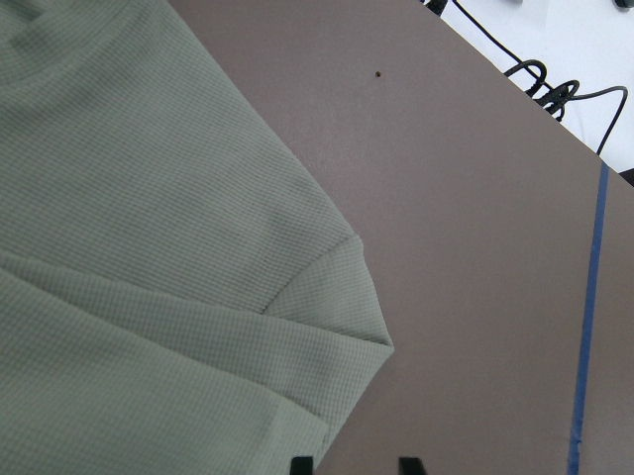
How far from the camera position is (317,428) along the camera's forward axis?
0.209 meters

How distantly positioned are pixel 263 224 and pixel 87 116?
87 mm

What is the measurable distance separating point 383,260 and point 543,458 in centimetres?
15.6

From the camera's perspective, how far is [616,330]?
0.337 m

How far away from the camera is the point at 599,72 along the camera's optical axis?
0.639 m

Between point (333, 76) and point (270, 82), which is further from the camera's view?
point (333, 76)

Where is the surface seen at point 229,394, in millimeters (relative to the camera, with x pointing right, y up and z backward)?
(-38, -67, -193)

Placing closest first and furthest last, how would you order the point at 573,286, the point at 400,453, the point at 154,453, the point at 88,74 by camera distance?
1. the point at 154,453
2. the point at 88,74
3. the point at 400,453
4. the point at 573,286

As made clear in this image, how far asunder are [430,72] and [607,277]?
206 millimetres

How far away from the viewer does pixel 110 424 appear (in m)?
0.170

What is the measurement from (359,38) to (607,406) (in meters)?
0.295

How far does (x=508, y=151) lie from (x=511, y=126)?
0.073ft

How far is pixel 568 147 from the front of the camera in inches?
14.18

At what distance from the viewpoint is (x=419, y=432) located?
0.235 metres

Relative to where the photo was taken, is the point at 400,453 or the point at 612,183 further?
the point at 612,183

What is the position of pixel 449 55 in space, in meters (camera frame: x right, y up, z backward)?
(0.090, 0.124, -0.316)

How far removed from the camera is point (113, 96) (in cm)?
19.9

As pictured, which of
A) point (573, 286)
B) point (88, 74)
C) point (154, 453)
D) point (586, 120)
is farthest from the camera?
point (586, 120)

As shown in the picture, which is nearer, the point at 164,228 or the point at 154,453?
the point at 154,453

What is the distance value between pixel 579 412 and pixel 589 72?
515 millimetres

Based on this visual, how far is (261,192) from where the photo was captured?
22.2cm

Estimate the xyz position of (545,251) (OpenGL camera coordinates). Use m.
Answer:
(0.157, -0.011, -0.317)

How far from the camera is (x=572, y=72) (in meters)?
0.604
